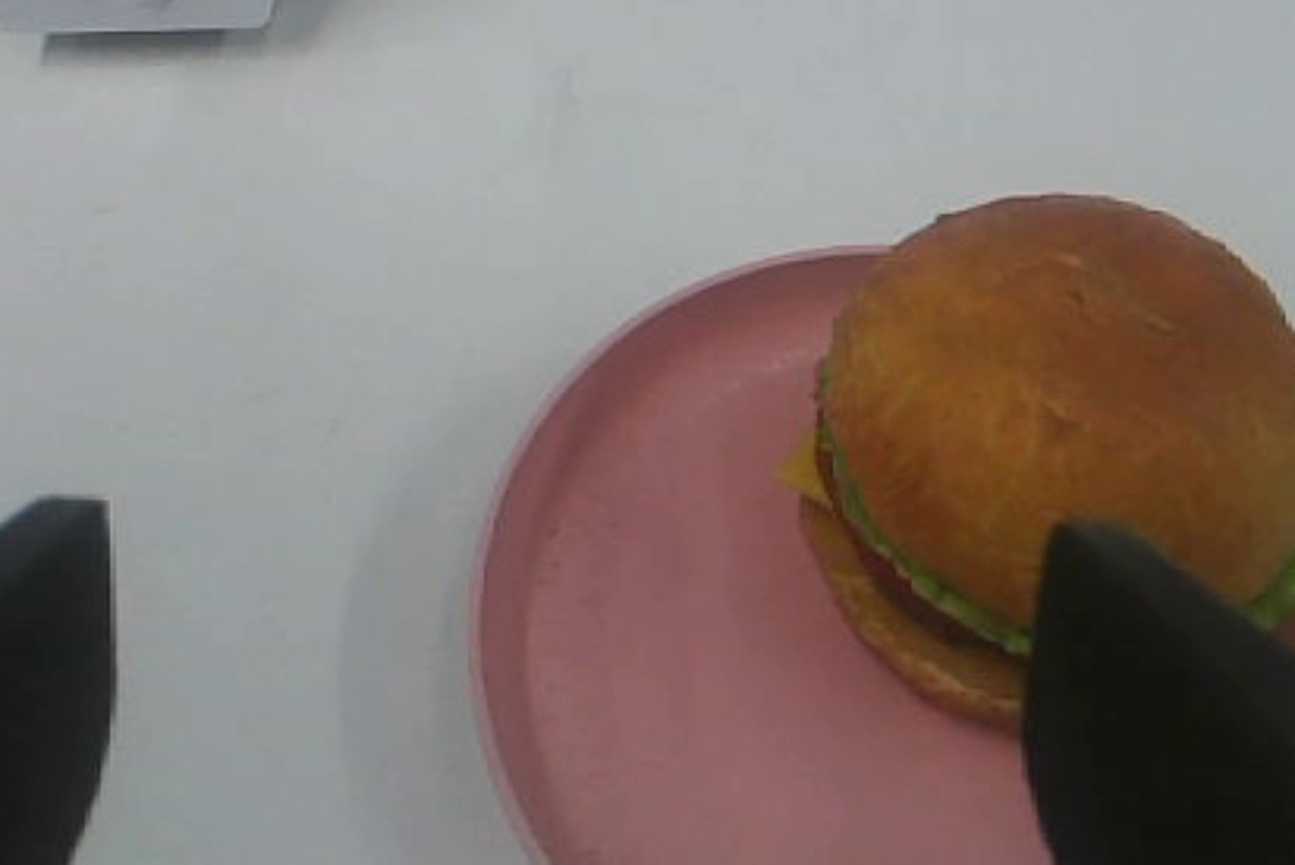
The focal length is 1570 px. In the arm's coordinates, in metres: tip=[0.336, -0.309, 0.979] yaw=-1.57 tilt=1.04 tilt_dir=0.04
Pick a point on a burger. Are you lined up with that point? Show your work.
Burger: pixel (1051, 360)
Spot straight below the gripper: below the image
Error right in the image: about 0.085 m
Error up in the image: about 0.115 m
Image right, in the arm's axes = (cos(yaw), sin(yaw)) = (cos(-1.57), sin(-1.57)) = (0.001, -1.000)
Image up, in the arm's axes = (-sin(yaw), cos(yaw)) = (1.000, 0.001)
Move = error right * image right + error up * image up = 0.085 * (0.001, -1.000) + 0.115 * (1.000, 0.001) = (0.115, -0.085) m
Target = tip + move = (0.336, -0.309) + (0.115, -0.085) = (0.451, -0.394) m
Length of the move = sqrt(0.115^2 + (-0.085)^2) = 0.143 m
Lined up (within 0.02 m)? 0.143 >= 0.02, so no
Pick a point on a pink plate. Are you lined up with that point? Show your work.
Pink plate: pixel (787, 841)
Spot straight below the gripper: below the image
Error right in the image: about 0.035 m
Error up in the image: about 0.054 m
Image right, in the arm's axes = (cos(yaw), sin(yaw)) = (cos(-1.57), sin(-1.57)) = (0.001, -1.000)
Image up, in the arm's axes = (-sin(yaw), cos(yaw)) = (1.000, 0.001)
Move = error right * image right + error up * image up = 0.035 * (0.001, -1.000) + 0.054 * (1.000, 0.001) = (0.054, -0.035) m
Target = tip + move = (0.336, -0.309) + (0.054, -0.035) = (0.390, -0.344) m
Length of the move = sqrt(0.054^2 + (-0.035)^2) = 0.064 m
Lined up (within 0.02 m)? 0.064 >= 0.02, so no
